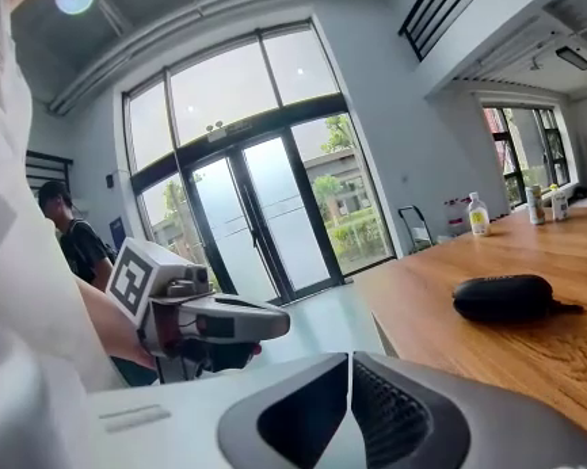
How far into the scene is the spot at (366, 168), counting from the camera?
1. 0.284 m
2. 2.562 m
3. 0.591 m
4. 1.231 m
2
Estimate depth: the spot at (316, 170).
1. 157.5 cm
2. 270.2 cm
2
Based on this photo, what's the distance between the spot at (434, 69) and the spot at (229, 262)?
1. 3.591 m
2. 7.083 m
1
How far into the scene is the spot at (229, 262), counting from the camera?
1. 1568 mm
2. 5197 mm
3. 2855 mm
3
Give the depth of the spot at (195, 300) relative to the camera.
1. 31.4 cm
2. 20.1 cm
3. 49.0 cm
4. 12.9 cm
2
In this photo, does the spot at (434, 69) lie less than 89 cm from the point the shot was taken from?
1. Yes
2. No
2
